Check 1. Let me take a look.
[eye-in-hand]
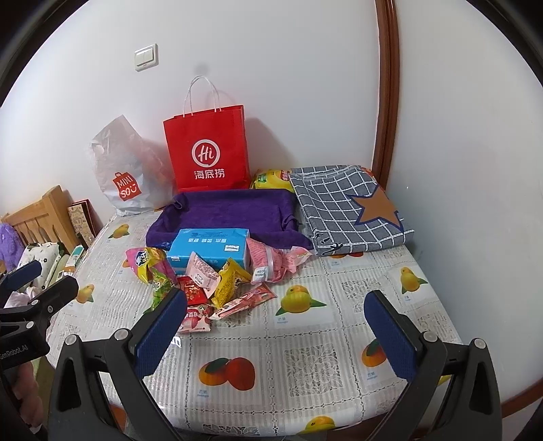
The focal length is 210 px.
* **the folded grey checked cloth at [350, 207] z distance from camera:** 533 millimetres
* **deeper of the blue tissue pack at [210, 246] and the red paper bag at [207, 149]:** the red paper bag
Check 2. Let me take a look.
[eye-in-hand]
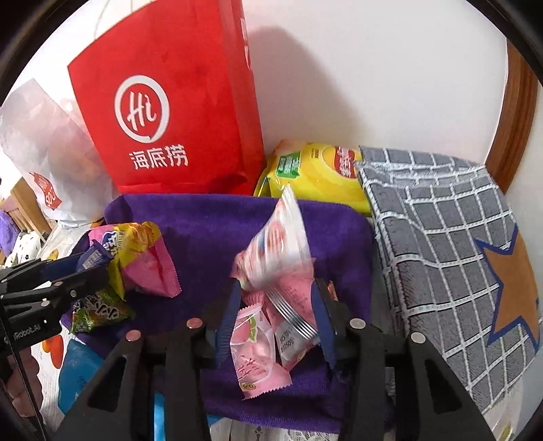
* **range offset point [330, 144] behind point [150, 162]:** 82 millimetres
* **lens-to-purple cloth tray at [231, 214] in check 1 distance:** 554 millimetres
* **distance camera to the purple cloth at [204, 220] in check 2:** 244 millimetres
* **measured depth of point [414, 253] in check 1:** 549 millimetres
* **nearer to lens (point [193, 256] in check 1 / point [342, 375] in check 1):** point [342, 375] in check 1
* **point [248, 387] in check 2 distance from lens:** 116 millimetres
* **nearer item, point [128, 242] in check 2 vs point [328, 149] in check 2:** point [128, 242] in check 2
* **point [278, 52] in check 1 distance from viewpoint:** 462 millimetres
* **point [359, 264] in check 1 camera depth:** 406 millimetres
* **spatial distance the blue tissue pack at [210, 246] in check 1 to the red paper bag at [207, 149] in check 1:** 304 millimetres
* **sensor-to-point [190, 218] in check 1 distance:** 542 millimetres
